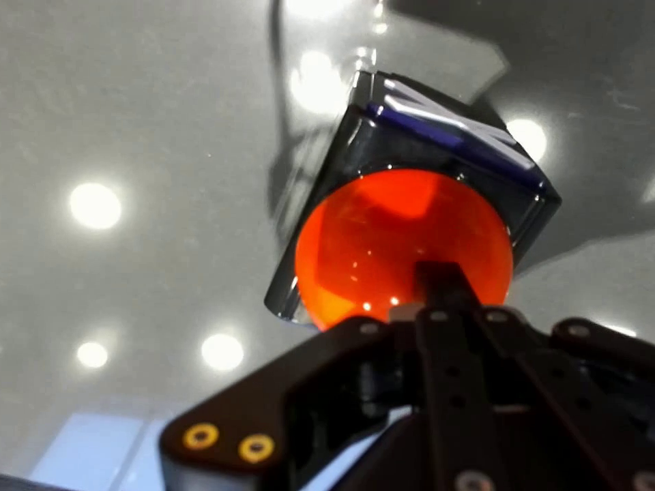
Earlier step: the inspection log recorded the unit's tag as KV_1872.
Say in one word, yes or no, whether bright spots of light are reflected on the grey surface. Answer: Yes
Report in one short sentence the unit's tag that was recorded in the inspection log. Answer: The unit's recorded tag is KV_1872.
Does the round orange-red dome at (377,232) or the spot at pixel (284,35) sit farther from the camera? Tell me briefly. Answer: That's the spot at pixel (284,35).
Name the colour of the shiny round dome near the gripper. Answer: Orange-red
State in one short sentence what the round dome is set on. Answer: The round dome is set on a black, boxy object.
